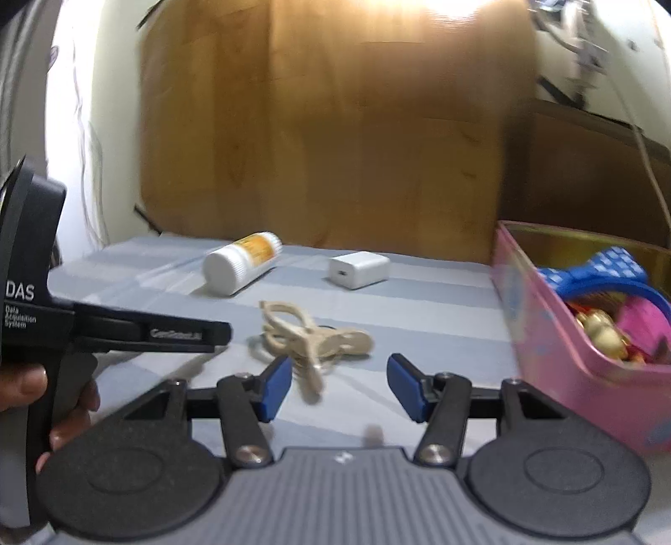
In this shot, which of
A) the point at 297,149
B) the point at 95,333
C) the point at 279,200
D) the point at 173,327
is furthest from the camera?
the point at 279,200

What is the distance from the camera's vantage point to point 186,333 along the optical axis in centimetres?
14.8

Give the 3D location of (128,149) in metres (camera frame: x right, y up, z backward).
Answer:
(-0.491, 0.319, -0.535)

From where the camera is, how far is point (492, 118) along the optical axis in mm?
361

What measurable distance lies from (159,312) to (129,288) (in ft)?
0.320

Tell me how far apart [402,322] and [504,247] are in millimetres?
138

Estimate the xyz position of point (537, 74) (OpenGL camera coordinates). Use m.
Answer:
(0.285, 0.312, -0.306)

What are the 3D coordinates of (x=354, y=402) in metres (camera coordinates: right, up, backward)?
(0.007, -0.070, -0.181)

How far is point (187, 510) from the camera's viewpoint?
0.120 ft

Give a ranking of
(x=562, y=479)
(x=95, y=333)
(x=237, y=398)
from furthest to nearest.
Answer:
(x=95, y=333) > (x=237, y=398) > (x=562, y=479)

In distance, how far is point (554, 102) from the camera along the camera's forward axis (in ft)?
1.057

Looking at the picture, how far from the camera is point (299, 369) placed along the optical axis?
0.685ft

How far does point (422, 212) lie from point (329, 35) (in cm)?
31.8

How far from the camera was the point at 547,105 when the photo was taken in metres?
0.319

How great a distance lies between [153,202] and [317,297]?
0.499 m

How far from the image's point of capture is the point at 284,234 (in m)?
0.525

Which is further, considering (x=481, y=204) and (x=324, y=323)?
(x=481, y=204)

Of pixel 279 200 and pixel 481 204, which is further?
pixel 279 200

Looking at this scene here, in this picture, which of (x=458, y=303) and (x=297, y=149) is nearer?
(x=458, y=303)

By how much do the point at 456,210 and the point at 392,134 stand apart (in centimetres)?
15.0

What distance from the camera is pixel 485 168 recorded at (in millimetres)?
401

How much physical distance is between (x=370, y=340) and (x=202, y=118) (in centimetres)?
50.1

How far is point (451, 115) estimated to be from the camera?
375mm
